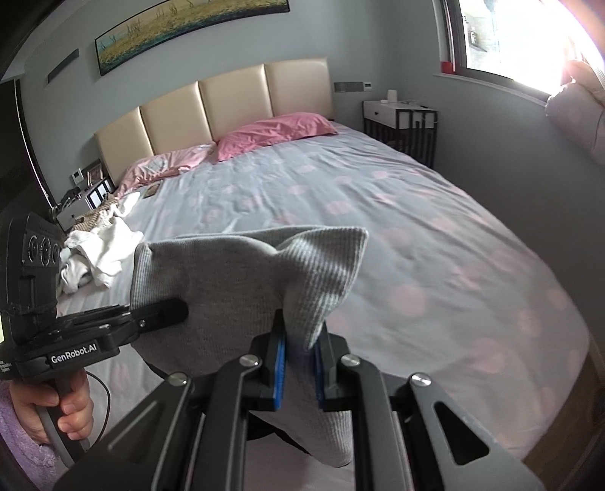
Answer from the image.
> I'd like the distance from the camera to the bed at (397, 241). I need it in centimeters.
49.0 cm
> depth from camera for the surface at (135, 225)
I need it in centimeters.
79.0 cm
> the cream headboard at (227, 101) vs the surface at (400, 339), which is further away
the cream headboard at (227, 101)
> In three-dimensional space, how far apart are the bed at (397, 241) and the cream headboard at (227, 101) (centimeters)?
147.3 cm
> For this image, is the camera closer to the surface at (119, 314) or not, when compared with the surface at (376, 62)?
yep
